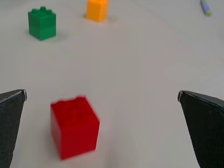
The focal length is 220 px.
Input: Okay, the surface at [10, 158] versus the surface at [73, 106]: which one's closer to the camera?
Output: Looking at the surface at [10, 158] and the surface at [73, 106], the camera sits closer to the surface at [10, 158].
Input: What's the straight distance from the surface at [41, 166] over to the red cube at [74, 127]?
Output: The distance of the surface at [41, 166] from the red cube at [74, 127] is about 4.4 cm.
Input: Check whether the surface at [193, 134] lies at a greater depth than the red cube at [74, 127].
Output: no
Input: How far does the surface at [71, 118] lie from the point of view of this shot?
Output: Seen from the camera, the surface at [71, 118] lies at a depth of 16.5 cm.
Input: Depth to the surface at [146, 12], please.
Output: From the lens, the surface at [146, 12] is about 48.9 cm away.
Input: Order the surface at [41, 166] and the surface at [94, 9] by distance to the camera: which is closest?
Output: From the camera's viewpoint, the closer of the surface at [41, 166] and the surface at [94, 9] is the surface at [41, 166].
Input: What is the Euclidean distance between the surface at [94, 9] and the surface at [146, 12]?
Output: The actual distance between the surface at [94, 9] and the surface at [146, 12] is close to 14.2 cm.
